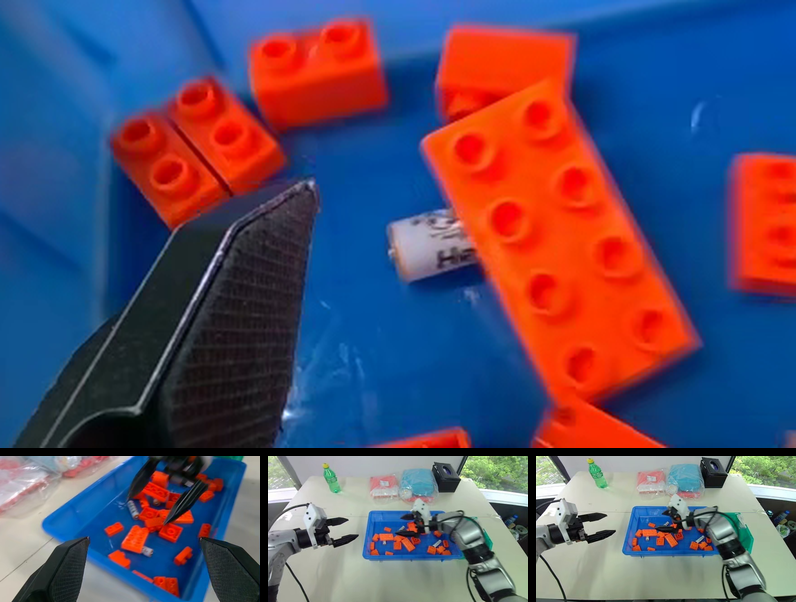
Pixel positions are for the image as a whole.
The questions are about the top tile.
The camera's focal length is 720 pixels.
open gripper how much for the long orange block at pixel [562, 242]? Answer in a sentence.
The true width of the long orange block at pixel [562, 242] is 3.3 centimeters.
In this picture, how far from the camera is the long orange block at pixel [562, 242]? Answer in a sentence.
Relative to the camera, the long orange block at pixel [562, 242] sits at a depth of 15.0 centimeters.
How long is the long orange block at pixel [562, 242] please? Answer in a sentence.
The longest measurement of the long orange block at pixel [562, 242] is around 6.7 centimeters.
